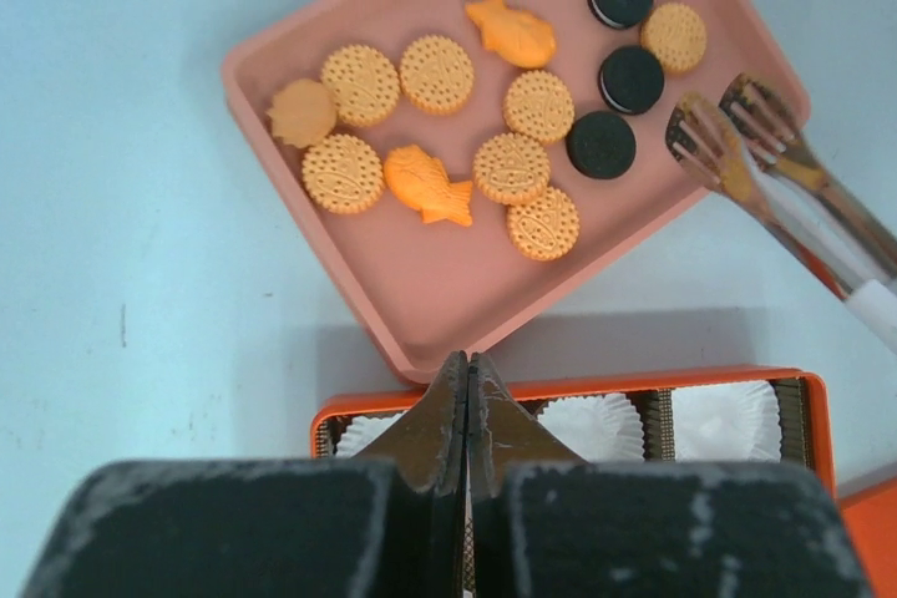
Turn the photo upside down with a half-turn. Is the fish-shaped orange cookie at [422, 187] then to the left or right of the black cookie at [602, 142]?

right

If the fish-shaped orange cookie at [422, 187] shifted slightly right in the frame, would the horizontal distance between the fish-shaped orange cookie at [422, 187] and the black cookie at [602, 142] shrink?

yes

